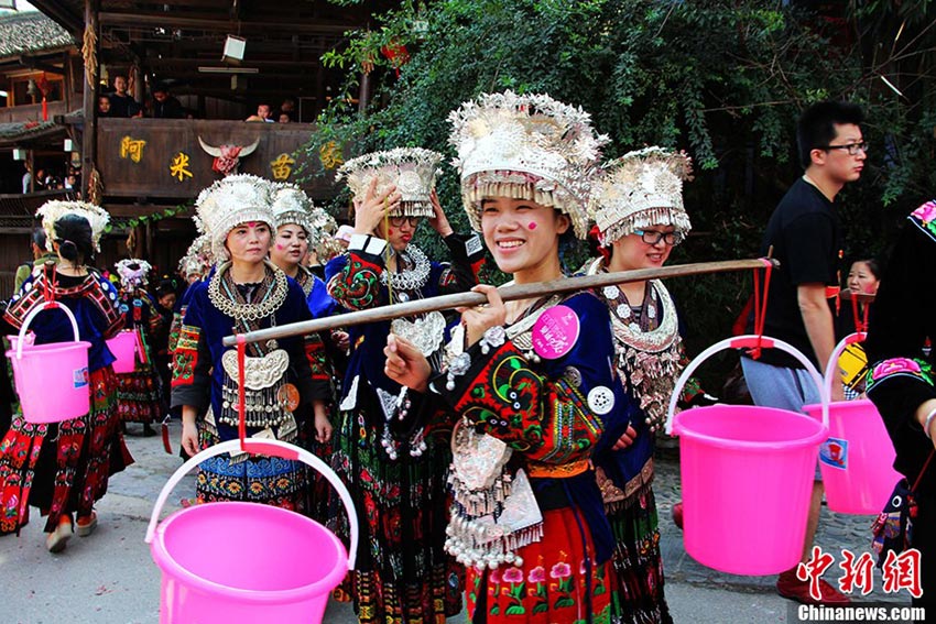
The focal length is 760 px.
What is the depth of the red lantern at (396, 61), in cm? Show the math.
Edges: (382, 46), (400, 75)
Actual size ≈ 29.8 cm
Size in pixels = √((400 - 382)² + (75 - 46)²) = 34 px
Depth = focal length × actual size / size in pixels = 760 × 29.8 / 34 = 666.1 cm
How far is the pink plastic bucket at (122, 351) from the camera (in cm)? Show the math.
Edges: (122, 330), (122, 374)
Actual size ≈ 35.8 cm
Size in pixels = 374 - 330 = 44 px
Depth = focal length × actual size / size in pixels = 760 × 35.8 / 44 = 618.4 cm
